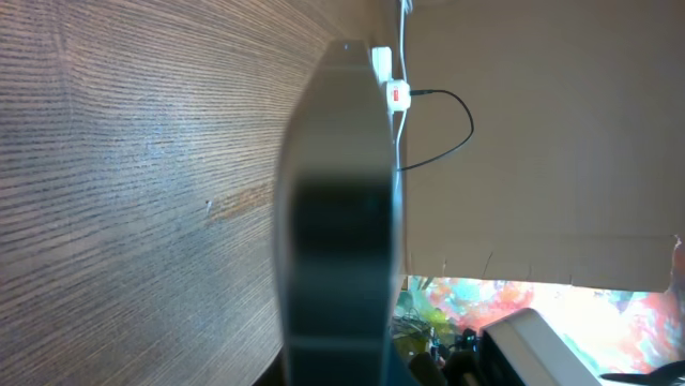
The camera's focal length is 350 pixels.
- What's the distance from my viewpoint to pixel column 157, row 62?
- 16.2 centimetres.
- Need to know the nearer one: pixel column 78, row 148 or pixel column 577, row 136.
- Pixel column 78, row 148.
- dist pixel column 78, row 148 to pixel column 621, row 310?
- 247.0 centimetres.
